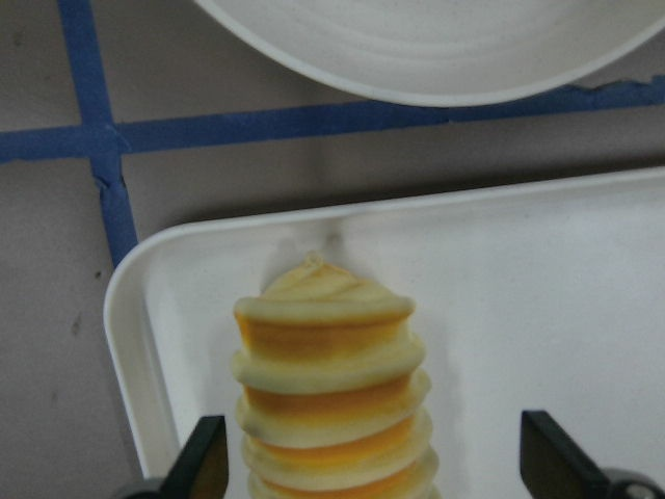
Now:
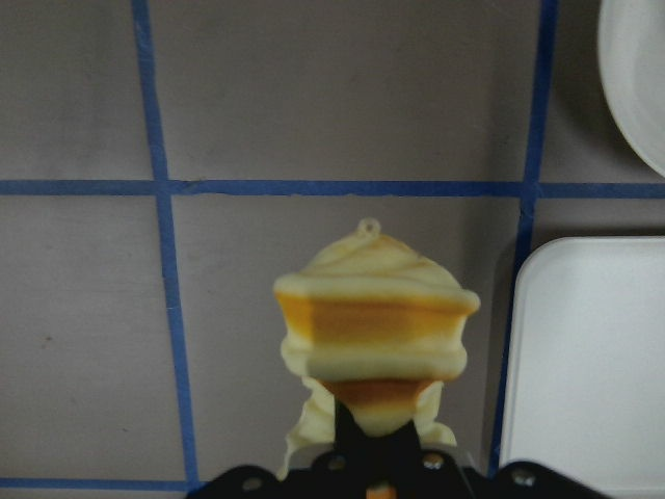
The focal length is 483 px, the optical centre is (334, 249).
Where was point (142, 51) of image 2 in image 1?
out of view
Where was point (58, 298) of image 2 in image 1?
out of view
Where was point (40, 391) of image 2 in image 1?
out of view
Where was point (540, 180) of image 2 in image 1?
[116, 119]
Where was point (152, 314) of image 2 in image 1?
out of view
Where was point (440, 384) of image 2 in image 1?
moved
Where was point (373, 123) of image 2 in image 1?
out of view
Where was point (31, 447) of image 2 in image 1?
out of view
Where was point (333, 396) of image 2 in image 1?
moved
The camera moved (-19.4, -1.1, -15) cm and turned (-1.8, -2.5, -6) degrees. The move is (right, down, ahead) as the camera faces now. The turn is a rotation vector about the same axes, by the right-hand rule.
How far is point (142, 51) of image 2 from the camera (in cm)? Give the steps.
Same point in image 1: out of view, so can't triangulate
Depth ~ 28.9 cm
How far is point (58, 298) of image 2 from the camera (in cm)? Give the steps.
Same point in image 1: out of view, so can't triangulate
Depth ~ 33.9 cm
